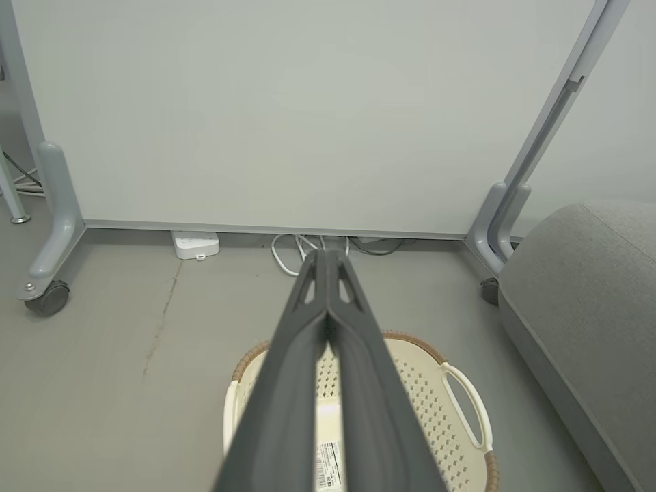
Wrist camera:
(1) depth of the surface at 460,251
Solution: The depth of the surface at 460,251 is 97.3 centimeters.
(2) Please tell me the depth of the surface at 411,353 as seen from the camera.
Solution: The camera is separated from the surface at 411,353 by 49.6 centimeters.
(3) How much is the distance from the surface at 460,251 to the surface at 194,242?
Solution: Straight-line distance, the surface at 460,251 to the surface at 194,242: 72.3 centimeters.
